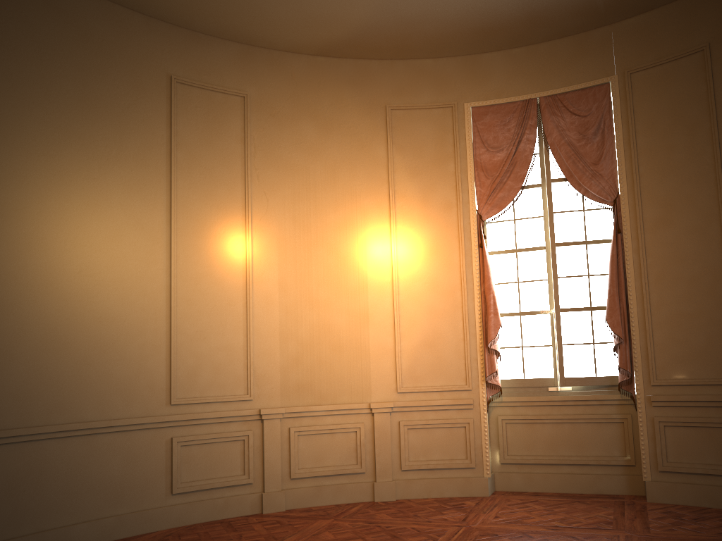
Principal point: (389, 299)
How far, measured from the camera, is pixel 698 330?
5.13m

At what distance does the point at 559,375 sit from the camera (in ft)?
18.9

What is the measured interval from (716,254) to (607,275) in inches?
38.0

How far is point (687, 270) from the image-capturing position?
521 cm

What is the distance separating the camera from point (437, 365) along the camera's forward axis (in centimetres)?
591

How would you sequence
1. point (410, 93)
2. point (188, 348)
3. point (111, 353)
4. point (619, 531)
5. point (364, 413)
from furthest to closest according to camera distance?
point (410, 93), point (364, 413), point (188, 348), point (111, 353), point (619, 531)

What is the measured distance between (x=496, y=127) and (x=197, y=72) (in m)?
2.80

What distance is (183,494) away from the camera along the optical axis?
5.08 meters

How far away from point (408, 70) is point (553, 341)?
9.91 feet

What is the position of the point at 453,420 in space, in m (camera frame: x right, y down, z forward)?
(0.59, 1.13, 5.82)

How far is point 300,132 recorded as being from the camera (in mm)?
5966

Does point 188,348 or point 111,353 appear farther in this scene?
point 188,348

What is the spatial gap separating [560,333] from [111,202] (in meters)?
4.01

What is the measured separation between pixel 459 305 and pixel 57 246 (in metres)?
3.42

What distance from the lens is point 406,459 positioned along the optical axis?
5788 millimetres

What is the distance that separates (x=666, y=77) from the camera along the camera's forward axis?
17.8 ft

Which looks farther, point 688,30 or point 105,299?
point 688,30

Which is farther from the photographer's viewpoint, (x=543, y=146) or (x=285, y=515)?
(x=543, y=146)

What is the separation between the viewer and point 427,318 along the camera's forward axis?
5955 millimetres

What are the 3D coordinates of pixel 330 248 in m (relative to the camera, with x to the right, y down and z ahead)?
(-0.56, -0.48, 5.91)

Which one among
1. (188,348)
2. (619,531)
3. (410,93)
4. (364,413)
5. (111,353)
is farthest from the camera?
(410,93)

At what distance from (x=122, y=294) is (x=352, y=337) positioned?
204 cm

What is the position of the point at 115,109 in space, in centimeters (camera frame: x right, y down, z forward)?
(-221, -153, 504)
